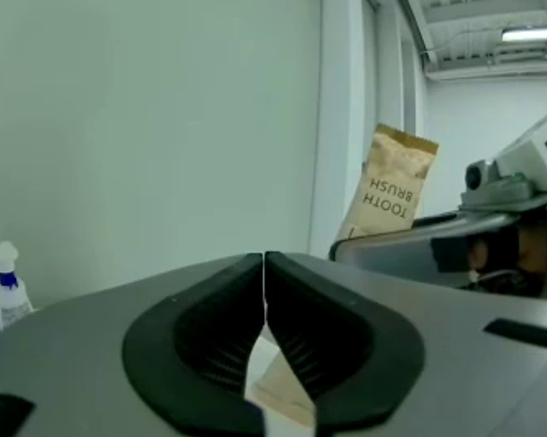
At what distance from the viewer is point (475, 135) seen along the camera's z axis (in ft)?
8.52

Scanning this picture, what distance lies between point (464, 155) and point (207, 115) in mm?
3429

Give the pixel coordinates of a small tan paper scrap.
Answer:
(278, 380)

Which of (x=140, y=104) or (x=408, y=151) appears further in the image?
(x=140, y=104)

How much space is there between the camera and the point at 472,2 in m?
1.39

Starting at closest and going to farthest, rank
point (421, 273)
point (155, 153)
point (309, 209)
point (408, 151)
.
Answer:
point (421, 273)
point (408, 151)
point (155, 153)
point (309, 209)

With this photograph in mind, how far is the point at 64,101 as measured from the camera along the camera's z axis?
1.156 ft

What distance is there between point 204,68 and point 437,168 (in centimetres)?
335.2

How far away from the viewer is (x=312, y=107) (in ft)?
3.31

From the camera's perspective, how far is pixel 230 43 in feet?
1.99

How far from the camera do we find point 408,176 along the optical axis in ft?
0.53

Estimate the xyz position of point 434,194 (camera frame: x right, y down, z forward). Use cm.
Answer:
(213.6, -21.2, 301.8)

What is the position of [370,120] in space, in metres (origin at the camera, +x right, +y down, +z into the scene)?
(0.696, -0.657, 1.585)

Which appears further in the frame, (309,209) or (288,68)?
(309,209)

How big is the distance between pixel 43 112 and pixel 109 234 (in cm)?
28.8

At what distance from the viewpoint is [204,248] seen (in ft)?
2.38

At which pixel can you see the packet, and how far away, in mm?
[393,183], 162 mm

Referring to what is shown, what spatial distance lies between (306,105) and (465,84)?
310.2cm

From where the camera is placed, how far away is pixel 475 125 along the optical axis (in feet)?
8.42
